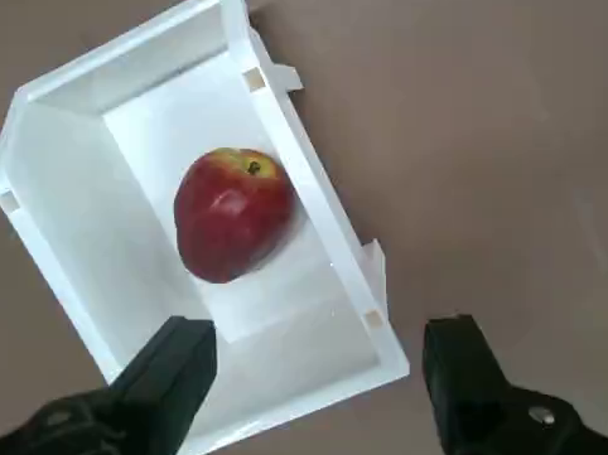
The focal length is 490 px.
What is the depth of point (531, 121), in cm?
33.8
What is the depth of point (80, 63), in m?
0.284
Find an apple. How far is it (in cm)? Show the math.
Position in the image: (233, 202)
Opposite edges: (188, 171), (269, 253)
Apparent size = sqrt((269 - 188)**2 + (253 - 171)**2) = 115 px
True size ~ 7.1 cm
Depth = focal length * true size / apparent size = 490 * 7.1 / 115 = 30.3 cm
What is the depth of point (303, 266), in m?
0.359
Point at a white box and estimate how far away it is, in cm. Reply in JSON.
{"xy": [102, 135], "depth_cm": 33.7}
